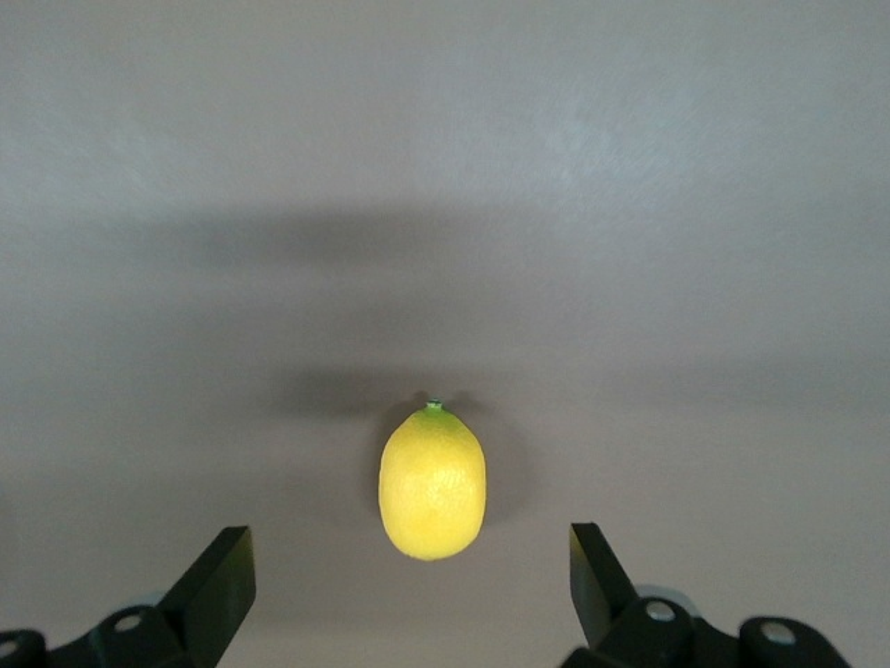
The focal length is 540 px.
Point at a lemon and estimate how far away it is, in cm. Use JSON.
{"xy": [431, 490], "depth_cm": 27.8}
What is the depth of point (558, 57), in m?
0.276
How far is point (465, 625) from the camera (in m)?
0.367
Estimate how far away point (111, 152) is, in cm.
30.0
